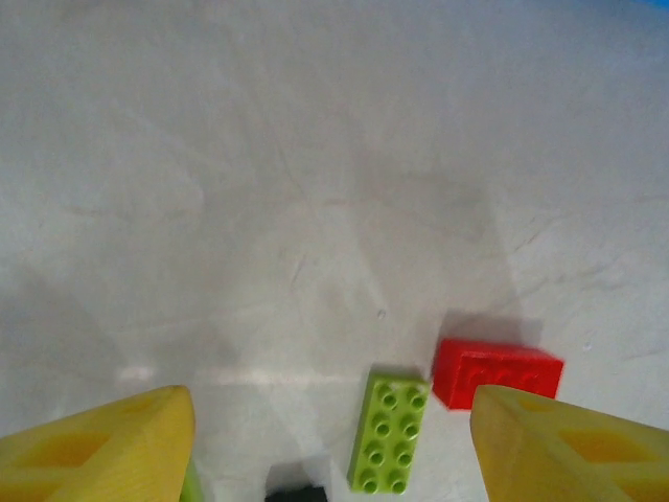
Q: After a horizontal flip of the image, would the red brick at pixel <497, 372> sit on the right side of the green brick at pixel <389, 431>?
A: no
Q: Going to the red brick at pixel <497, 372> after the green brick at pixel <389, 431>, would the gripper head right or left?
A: right
